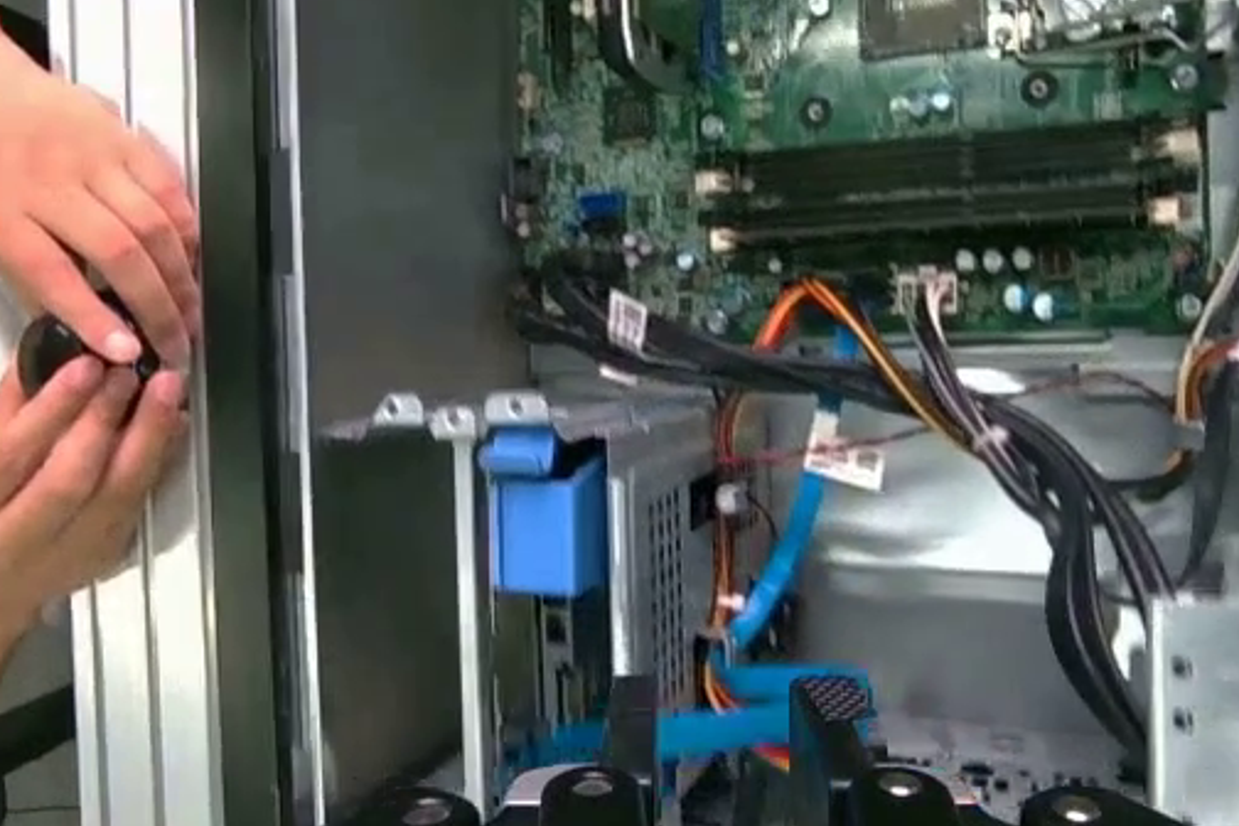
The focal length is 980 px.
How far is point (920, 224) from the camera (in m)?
0.32
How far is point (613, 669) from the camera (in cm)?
24.4
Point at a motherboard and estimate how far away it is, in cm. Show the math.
Location: (864, 28)
Edge pixels: (522, 41), (1205, 41)
Size in pixels = 1205 − 522 = 683 px
Actual size ≈ 24.3 cm
Distance = focal length × actual size ÷ size in pixels = 980 × 24.3 ÷ 683 = 34.9 cm
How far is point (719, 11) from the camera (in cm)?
35.6
